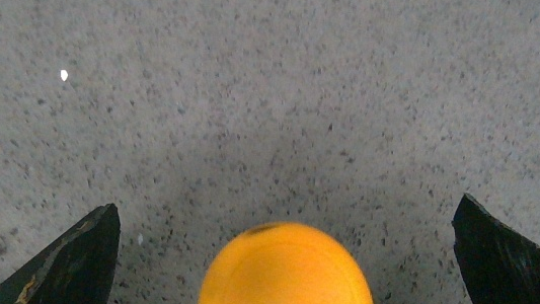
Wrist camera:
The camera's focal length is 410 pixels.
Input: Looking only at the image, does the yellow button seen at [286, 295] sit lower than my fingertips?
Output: Yes.
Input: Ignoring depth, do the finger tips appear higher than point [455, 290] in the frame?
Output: Yes.
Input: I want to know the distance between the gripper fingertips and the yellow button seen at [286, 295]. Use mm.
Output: Looks like 25 mm.
